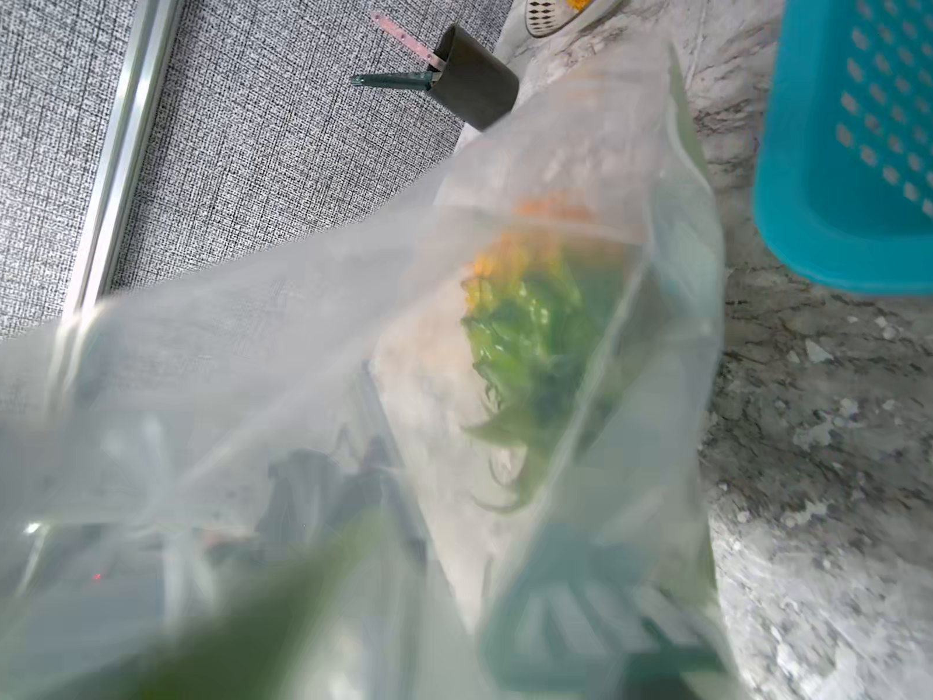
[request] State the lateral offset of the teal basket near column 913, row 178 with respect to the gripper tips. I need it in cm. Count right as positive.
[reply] 14.3
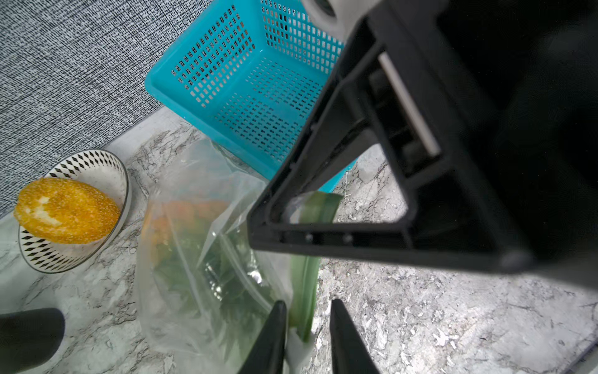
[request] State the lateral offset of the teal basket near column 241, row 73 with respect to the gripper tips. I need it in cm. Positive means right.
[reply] -12.8
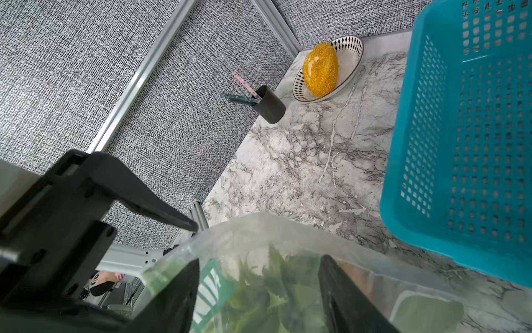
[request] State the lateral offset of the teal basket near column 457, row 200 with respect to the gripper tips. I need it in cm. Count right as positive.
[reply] 26.4
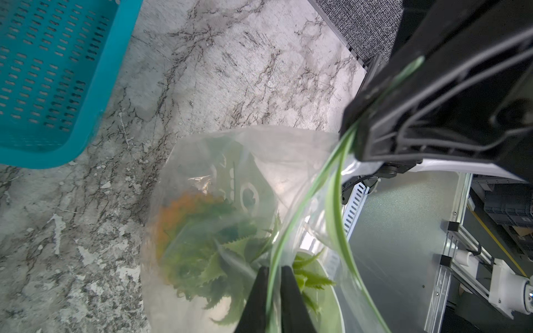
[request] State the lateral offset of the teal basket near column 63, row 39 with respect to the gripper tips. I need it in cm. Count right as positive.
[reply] -27.4
